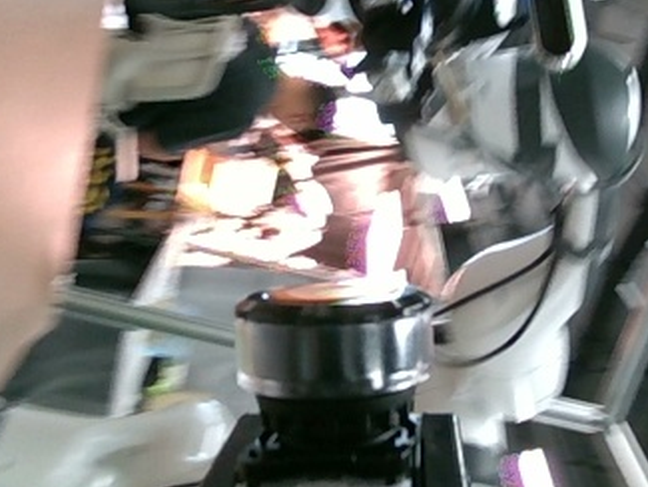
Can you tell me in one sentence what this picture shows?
A blurry view of a cluttered indoor space, with a round metallic device on a black mount in the foreground, white curved equipment to the right and brightly overexposed patches behind.
At what distance from the camera does the point at column 331, row 458 appear? Roughly is fine. Reply in plain English.
Relative to the camera, the point at column 331, row 458 sits at a depth of 13 cm.
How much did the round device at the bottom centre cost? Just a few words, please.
Can't tell from the photo.
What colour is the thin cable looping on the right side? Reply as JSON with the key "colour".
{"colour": "black"}
